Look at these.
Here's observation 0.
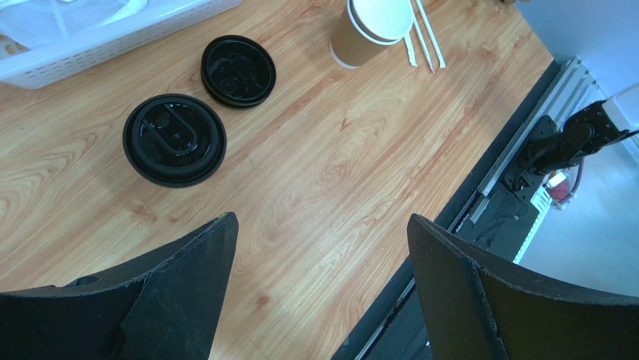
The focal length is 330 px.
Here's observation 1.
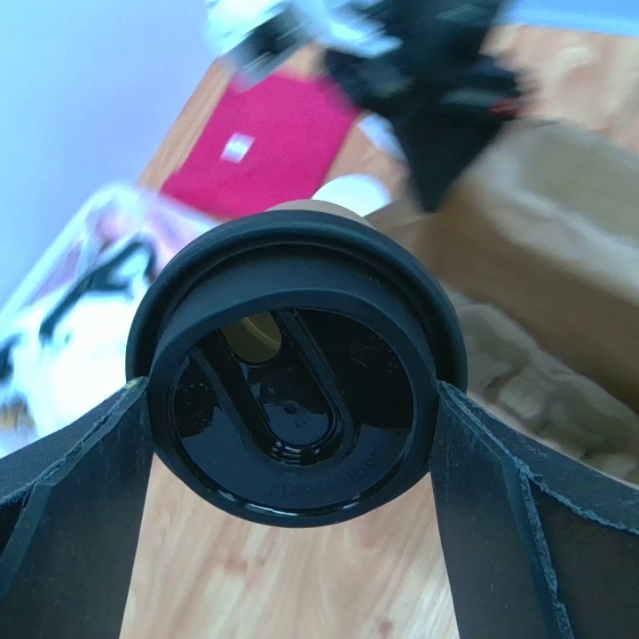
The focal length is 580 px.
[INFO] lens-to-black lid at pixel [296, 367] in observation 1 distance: 13.9 cm
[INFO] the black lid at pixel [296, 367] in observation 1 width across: 7.8 cm
